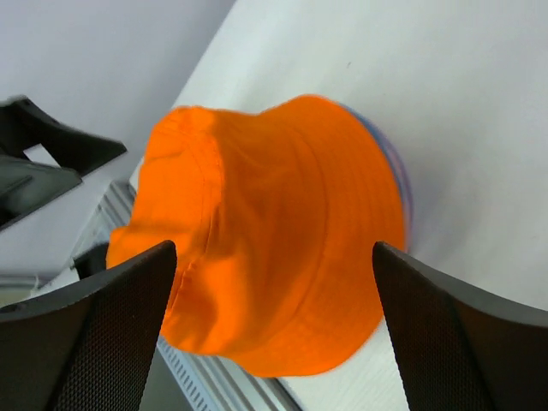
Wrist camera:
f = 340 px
Operator: Range to the point at column 206, row 142?
Robot: 18.5 cm.
Operator: How much more depth does the point at column 78, row 140 have than the point at column 182, row 124?
Robot: 15.3 cm.
Operator: What's the depth of the point at column 496, row 24 in this frame?
Robot: 40.2 cm.
Operator: In three-dimensional space, how far apart are the point at column 465, row 121 and the point at column 308, row 81?
Robot: 24.7 cm.
Operator: What's the depth to the point at column 457, row 247?
Robot: 37.2 cm.
